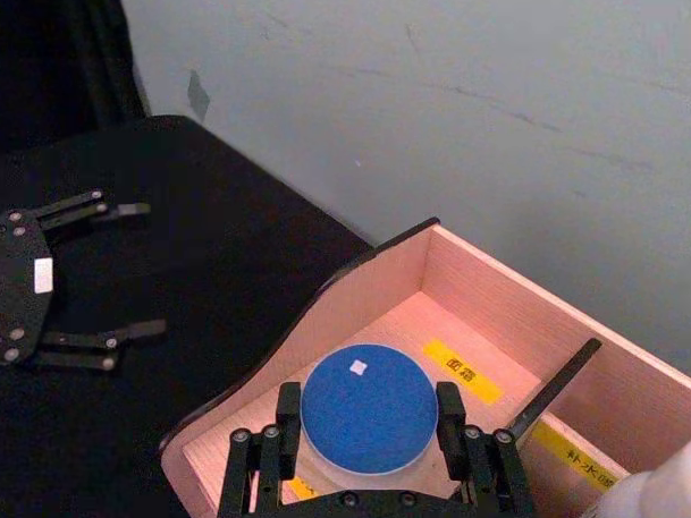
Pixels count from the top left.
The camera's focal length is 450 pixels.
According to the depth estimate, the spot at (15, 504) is 27 cm from the camera.
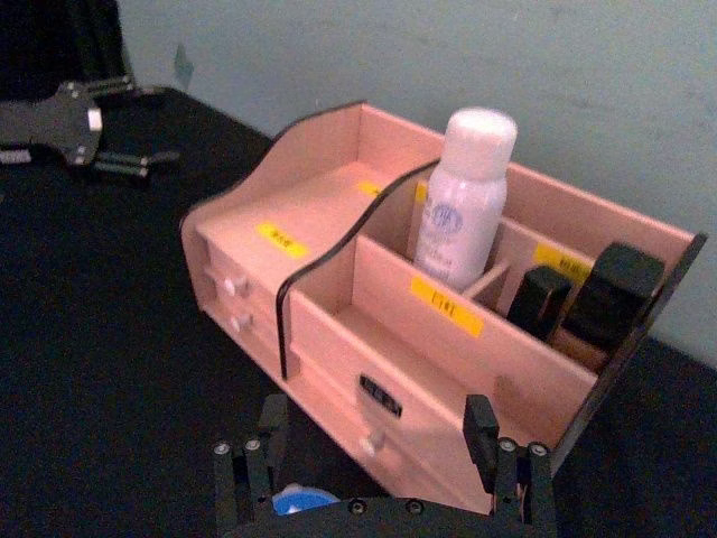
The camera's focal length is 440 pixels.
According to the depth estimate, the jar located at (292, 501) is 20 cm from the camera.
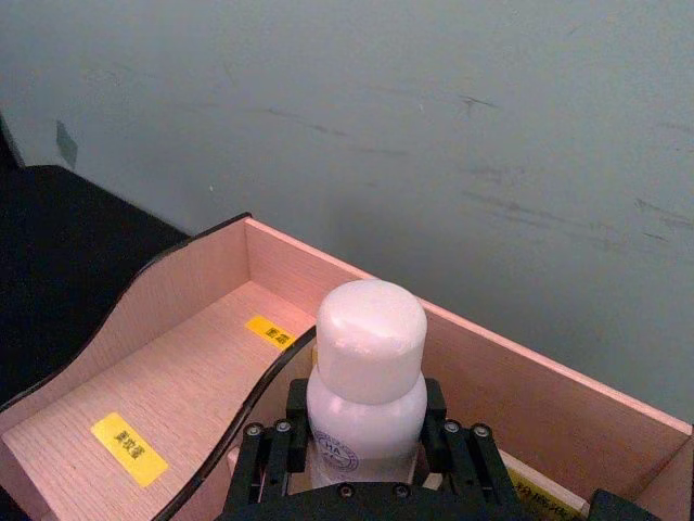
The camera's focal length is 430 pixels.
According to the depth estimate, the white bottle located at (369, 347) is 12 cm from the camera.
